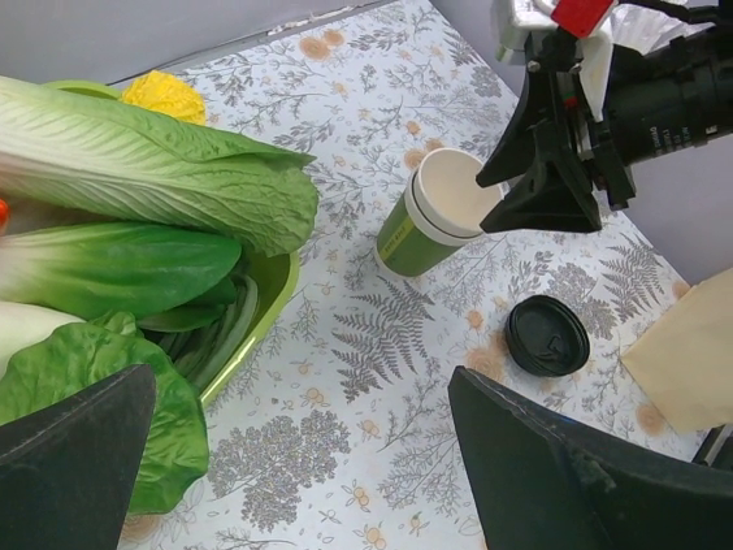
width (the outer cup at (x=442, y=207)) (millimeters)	75
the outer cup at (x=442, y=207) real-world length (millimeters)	131
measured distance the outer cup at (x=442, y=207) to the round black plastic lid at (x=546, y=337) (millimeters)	208
